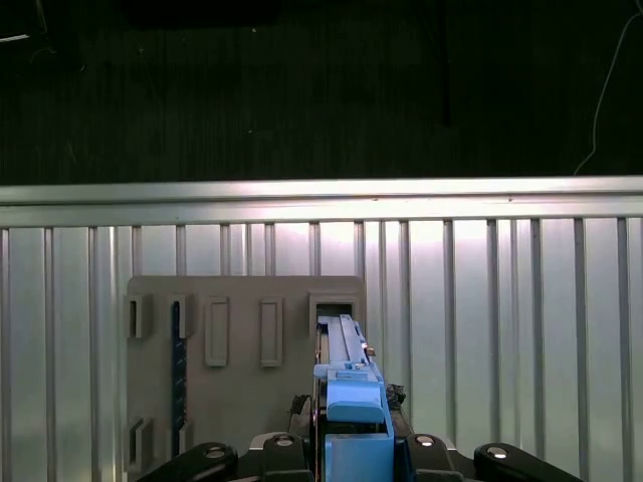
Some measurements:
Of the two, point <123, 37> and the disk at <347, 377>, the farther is point <123, 37>.
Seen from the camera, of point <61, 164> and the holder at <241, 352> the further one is point <61, 164>.
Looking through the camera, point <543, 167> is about 118 cm away.
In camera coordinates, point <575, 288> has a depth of 35 cm.
